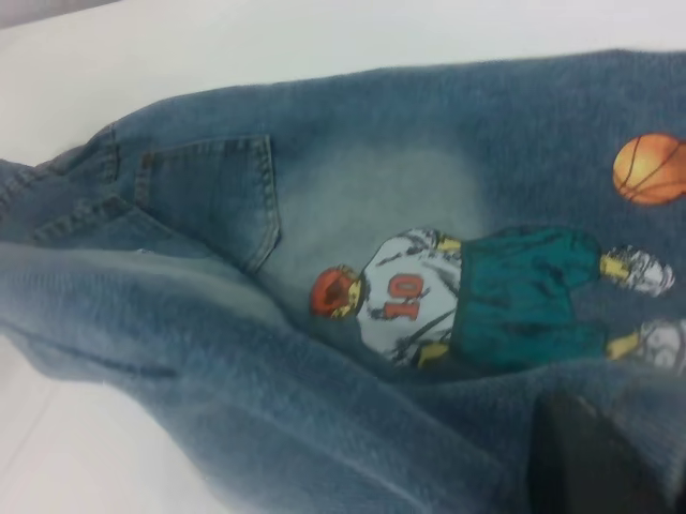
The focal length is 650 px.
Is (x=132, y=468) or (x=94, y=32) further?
(x=94, y=32)

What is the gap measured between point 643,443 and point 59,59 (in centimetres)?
64.8

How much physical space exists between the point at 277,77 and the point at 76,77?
25.6 cm

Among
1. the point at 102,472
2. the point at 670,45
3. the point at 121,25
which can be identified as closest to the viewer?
the point at 670,45

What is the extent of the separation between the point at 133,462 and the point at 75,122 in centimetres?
31.7

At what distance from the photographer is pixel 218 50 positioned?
479 mm

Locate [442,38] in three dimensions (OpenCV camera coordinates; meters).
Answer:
(0.058, -0.124, 0.363)

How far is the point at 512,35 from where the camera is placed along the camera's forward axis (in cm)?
33.5

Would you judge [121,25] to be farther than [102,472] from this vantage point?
Yes

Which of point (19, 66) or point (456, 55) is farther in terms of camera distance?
point (19, 66)

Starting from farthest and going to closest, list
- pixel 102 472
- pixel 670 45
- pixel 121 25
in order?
pixel 121 25 → pixel 102 472 → pixel 670 45

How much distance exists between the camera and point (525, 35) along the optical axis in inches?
13.02

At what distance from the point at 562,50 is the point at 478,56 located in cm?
4.5

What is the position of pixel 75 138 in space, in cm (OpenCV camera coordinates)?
(-22.3, -10.6, 55.9)

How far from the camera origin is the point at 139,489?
0.374m

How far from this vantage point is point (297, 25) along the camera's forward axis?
0.439 metres

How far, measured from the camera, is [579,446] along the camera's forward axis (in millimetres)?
103

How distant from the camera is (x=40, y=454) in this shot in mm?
437

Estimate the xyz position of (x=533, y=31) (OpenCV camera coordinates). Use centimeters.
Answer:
(9.8, -11.6, 32.9)

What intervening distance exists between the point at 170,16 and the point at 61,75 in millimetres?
147

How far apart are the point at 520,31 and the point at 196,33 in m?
0.268

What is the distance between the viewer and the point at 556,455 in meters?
0.107

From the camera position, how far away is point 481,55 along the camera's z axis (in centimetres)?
34.4
